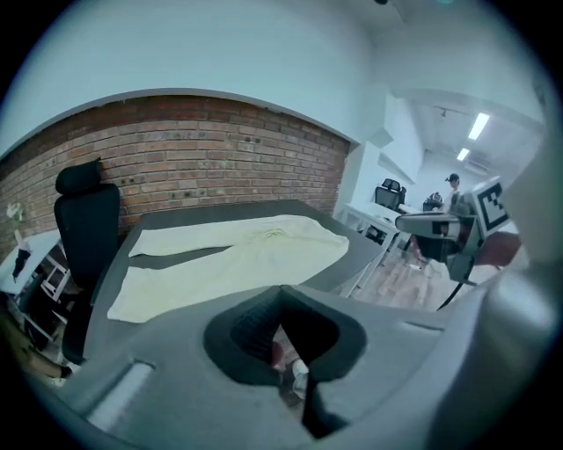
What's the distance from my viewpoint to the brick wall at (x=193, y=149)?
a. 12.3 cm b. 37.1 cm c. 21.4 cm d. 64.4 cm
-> d. 64.4 cm
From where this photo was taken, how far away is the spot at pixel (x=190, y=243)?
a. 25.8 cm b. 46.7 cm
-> b. 46.7 cm
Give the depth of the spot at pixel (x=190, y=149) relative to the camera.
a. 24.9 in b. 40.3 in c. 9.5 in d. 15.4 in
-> a. 24.9 in
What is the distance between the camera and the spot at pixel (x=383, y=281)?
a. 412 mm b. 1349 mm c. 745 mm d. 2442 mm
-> b. 1349 mm
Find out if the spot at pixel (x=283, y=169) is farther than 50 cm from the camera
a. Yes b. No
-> a. Yes
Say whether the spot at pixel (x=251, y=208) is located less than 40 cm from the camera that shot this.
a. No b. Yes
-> a. No
